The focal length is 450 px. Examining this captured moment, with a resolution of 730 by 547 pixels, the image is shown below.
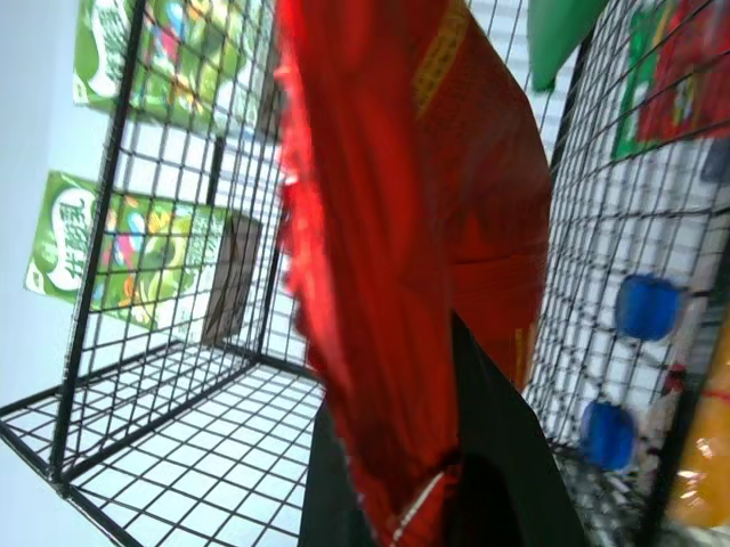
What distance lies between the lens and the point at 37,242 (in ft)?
0.863

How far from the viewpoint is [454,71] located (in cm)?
8.8

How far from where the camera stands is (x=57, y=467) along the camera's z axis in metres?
0.182
